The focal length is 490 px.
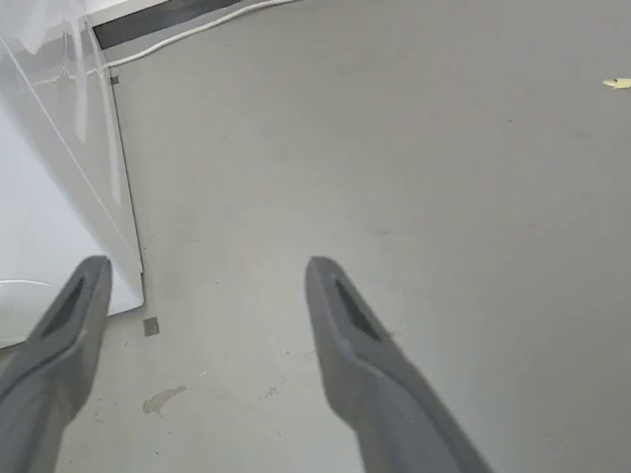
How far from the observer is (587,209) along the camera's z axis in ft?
1.859

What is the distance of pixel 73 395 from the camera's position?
0.077 m

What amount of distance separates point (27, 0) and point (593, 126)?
60.7 cm

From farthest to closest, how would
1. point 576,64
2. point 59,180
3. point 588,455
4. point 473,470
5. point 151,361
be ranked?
point 576,64 → point 151,361 → point 588,455 → point 59,180 → point 473,470

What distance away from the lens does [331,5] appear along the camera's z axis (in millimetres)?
796

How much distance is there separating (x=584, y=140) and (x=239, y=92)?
419 mm

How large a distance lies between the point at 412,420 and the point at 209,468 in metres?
0.401

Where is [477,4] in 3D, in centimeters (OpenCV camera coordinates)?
(22.3, -33.2, 76.8)

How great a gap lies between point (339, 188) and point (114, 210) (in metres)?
0.263

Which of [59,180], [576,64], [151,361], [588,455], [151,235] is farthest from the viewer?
[576,64]

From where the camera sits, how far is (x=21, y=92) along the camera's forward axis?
0.282 metres

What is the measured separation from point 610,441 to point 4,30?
1.804 feet

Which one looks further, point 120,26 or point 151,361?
point 120,26

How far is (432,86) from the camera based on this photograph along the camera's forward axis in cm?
68.0

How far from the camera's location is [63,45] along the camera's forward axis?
45.7cm

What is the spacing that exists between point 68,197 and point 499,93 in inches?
21.31

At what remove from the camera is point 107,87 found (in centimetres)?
67.5

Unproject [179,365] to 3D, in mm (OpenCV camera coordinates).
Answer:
(-136, 130, 475)

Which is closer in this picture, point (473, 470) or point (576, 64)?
point (473, 470)

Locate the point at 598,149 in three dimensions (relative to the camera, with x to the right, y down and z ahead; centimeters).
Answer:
(29.8, -9.4, 61.0)

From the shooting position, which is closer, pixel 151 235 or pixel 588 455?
pixel 588 455

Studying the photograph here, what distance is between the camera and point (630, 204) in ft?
1.866

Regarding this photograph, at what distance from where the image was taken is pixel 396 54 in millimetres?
719
